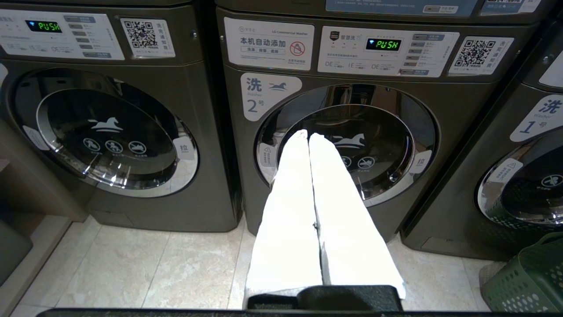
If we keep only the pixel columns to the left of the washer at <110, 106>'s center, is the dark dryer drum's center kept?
no
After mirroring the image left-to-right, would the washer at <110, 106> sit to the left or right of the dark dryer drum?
right
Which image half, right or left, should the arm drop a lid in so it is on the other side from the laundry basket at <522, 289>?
left
